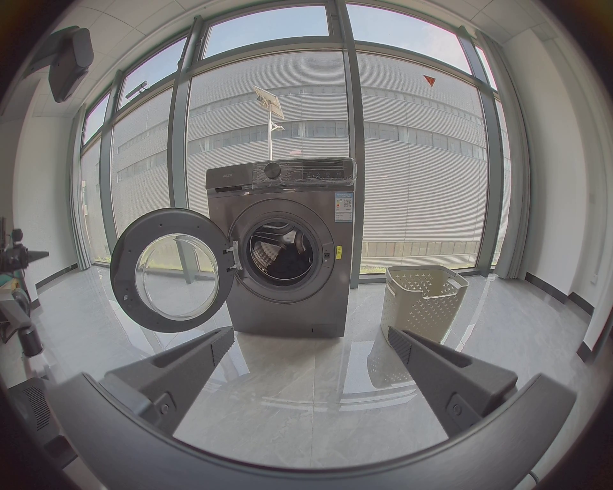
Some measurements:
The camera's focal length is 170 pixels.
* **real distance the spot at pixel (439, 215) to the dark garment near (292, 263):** 126.7 centimeters.
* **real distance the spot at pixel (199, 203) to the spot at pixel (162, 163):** 59.2 centimeters.
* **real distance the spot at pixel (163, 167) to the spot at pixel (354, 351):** 203.9 centimeters.
